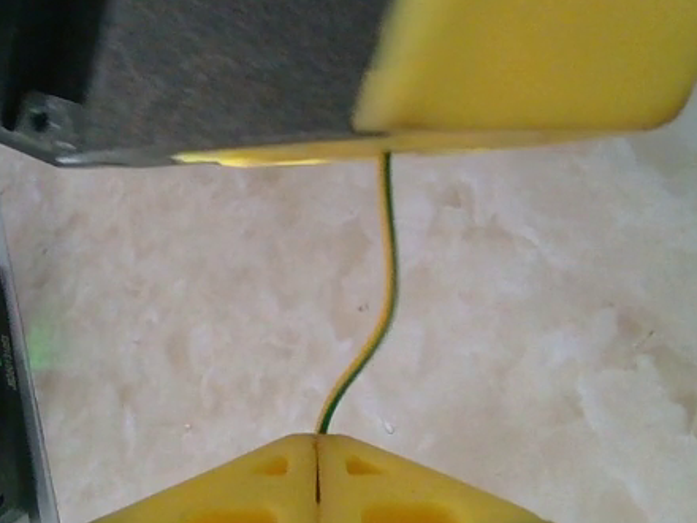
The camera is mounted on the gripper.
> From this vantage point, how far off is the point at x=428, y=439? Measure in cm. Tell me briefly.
Along the camera's viewing axis, the point at x=428, y=439 is 25.5 centimetres out.
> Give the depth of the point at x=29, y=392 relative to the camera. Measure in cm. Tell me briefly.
From the lens, the point at x=29, y=392 is about 37.2 centimetres away.
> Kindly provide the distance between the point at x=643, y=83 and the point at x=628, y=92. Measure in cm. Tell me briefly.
The point at x=643, y=83 and the point at x=628, y=92 sit about 0.2 centimetres from each other.
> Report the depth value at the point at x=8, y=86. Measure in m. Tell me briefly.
The distance from the camera to the point at x=8, y=86 is 0.076 metres.
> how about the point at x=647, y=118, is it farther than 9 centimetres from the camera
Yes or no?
No
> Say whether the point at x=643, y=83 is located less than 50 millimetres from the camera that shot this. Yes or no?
No
